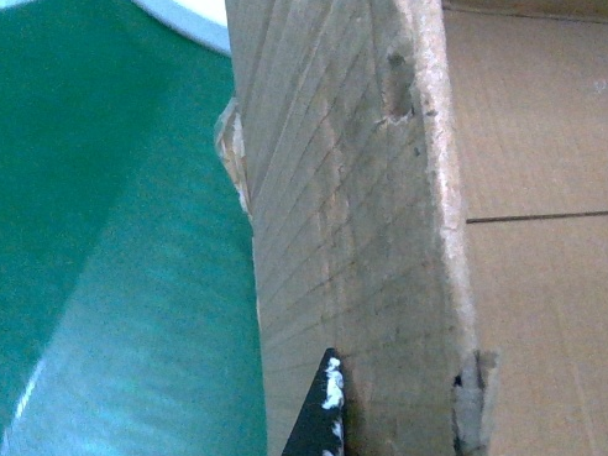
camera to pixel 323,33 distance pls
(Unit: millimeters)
97 millimeters
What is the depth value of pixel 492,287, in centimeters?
27.3 centimeters
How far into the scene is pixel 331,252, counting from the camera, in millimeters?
104 millimeters
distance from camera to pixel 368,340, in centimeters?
8.2 centimeters
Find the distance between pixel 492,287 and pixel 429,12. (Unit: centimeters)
23.2 centimeters
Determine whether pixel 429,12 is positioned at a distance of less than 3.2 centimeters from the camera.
No
